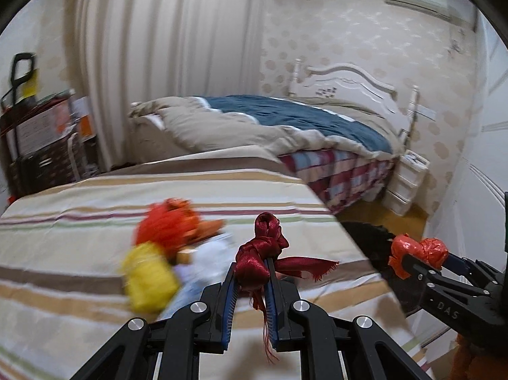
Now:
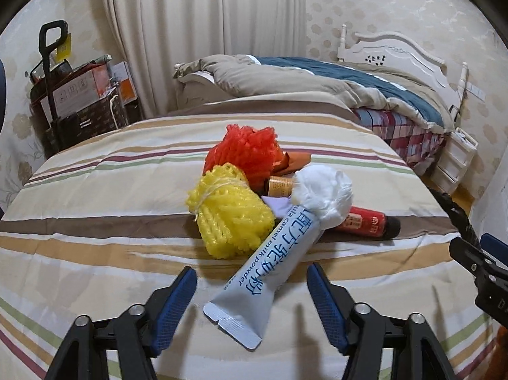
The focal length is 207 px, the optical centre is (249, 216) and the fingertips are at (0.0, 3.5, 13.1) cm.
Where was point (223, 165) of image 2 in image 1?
[145, 243]
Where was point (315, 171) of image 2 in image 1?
[210, 247]
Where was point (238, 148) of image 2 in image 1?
[157, 227]
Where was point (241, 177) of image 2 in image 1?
[158, 252]
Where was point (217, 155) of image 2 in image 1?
[144, 229]
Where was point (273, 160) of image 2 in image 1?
[184, 234]
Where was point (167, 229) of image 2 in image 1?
[109, 288]
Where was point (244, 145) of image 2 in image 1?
[158, 226]
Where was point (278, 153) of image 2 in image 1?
[193, 225]
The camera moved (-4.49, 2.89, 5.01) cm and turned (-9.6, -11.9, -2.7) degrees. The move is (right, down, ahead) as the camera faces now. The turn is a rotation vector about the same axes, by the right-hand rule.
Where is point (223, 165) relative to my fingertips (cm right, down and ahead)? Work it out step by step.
In image 1: (145, 243)
Lens distortion: too large to triangulate
Depth ≈ 15.2 cm
Right of the camera ≈ -1.9 cm
Down from the camera ≈ -3.9 cm
From the fingertips = (right, down, depth) - fingertips = (-1.9, -3.9, 15.2) - (0.0, 3.5, 13.1) = (-1.9, -7.4, 2.1) cm
Would the fingertips close on that exact spot? no
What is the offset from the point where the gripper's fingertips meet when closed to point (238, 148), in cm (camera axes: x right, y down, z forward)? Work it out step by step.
In image 1: (157, 227)
Lens distortion: too large to triangulate
Depth ≈ 15.5 cm
Right of the camera ≈ -0.8 cm
Down from the camera ≈ -5.3 cm
From the fingertips = (right, down, depth) - fingertips = (-0.8, -5.3, 15.5) - (0.0, 3.5, 13.1) = (-0.8, -8.8, 2.4) cm
Would the fingertips close on that exact spot? no
